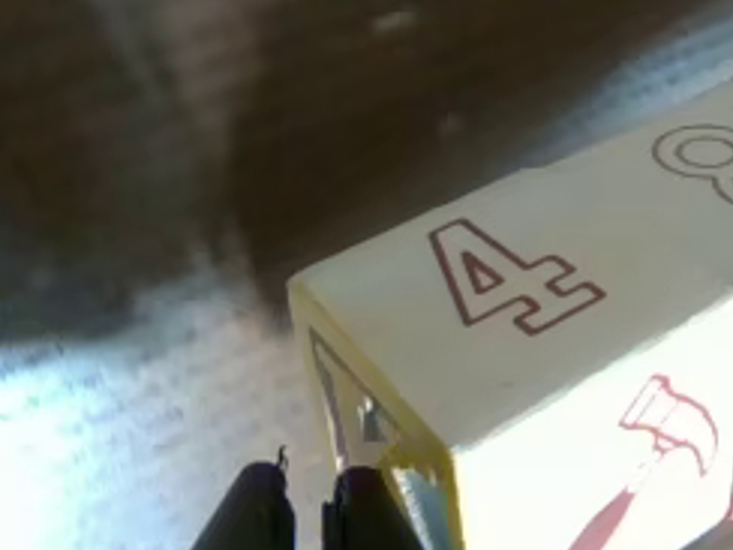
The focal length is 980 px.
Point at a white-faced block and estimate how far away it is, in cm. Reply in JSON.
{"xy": [521, 338], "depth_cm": 8.9}
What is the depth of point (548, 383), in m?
0.083
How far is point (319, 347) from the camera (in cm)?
9.8
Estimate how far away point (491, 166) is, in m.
0.126
